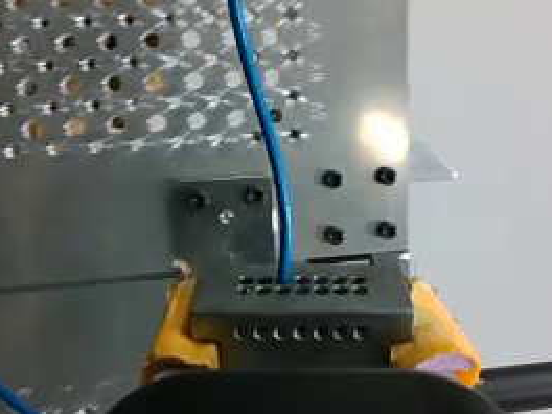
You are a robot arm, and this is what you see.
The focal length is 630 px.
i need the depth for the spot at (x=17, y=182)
31.8 cm
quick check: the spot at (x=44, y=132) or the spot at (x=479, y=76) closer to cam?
the spot at (x=44, y=132)
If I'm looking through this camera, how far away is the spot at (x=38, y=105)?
31.3 cm
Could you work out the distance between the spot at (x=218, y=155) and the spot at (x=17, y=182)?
10.0 cm
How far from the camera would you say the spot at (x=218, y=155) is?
32.8 cm
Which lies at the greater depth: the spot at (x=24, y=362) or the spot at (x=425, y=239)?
the spot at (x=425, y=239)
